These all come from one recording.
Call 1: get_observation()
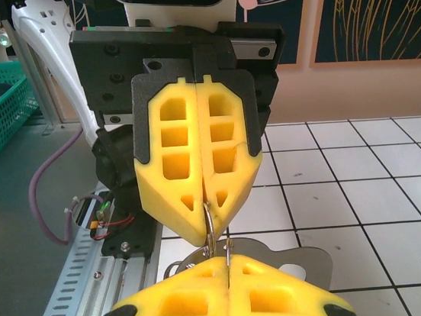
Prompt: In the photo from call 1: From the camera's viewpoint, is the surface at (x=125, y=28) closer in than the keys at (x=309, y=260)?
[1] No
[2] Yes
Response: 2

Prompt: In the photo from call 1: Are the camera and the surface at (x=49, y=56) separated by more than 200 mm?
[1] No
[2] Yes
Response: 2

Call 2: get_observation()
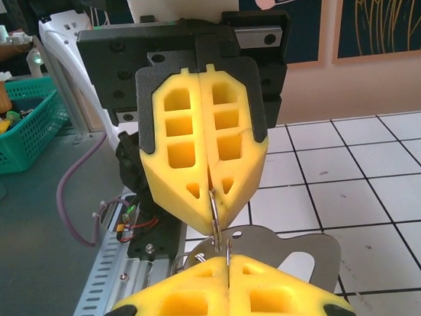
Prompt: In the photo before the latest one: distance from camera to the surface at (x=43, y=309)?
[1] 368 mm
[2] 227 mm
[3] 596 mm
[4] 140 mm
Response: 1

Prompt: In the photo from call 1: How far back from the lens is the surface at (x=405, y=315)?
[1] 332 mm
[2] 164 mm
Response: 1

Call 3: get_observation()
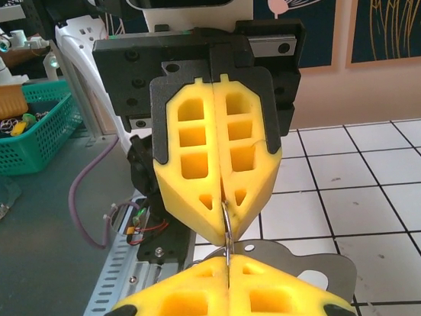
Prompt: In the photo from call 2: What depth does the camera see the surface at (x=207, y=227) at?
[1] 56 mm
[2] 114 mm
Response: 2

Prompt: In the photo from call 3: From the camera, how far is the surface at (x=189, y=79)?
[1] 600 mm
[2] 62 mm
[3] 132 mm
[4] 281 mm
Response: 3

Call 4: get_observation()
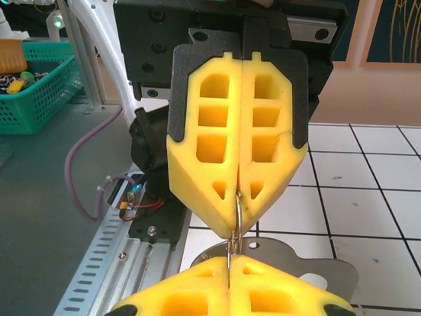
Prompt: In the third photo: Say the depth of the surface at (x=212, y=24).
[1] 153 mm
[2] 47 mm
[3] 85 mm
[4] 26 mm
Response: 1

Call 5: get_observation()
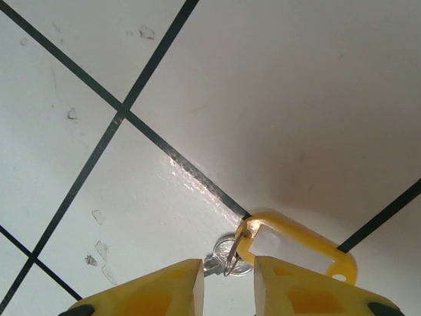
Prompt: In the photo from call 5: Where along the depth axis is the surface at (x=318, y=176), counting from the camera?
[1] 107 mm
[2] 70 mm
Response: 1

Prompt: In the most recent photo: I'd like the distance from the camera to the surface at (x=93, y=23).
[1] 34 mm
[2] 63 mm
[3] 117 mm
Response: 3

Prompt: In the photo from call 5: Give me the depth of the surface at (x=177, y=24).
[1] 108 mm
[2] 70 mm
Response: 1

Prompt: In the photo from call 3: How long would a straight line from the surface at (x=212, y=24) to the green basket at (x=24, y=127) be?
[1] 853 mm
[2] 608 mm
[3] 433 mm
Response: 2

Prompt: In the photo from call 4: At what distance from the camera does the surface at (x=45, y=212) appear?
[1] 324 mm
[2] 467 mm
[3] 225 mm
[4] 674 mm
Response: 2

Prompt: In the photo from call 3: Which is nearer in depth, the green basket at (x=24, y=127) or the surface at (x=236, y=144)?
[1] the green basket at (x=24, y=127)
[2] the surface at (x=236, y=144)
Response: 2

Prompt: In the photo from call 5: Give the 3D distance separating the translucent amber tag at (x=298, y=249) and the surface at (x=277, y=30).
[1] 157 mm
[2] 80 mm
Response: 2

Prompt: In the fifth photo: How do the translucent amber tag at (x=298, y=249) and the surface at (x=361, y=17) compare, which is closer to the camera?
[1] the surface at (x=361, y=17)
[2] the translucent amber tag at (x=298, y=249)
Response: 1

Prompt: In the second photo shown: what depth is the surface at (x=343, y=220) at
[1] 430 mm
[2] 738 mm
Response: 1

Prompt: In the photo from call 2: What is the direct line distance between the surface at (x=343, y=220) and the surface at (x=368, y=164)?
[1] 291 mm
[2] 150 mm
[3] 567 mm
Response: 2

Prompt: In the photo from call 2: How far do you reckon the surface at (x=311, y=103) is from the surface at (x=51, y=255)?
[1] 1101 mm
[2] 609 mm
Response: 2

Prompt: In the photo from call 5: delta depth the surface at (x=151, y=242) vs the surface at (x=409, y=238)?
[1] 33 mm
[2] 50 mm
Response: 1

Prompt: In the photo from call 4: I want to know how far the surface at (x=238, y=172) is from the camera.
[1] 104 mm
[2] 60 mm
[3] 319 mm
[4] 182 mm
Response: 1

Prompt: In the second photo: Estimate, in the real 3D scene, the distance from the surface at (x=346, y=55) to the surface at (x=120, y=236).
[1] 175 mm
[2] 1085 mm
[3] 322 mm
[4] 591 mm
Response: 4

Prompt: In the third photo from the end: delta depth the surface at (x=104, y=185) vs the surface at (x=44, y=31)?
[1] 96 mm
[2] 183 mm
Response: 2

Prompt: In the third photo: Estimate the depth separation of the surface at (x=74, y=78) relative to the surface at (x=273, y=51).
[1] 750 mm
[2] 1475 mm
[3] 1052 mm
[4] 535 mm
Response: 4

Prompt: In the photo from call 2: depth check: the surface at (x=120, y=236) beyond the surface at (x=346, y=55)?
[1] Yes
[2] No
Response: 2

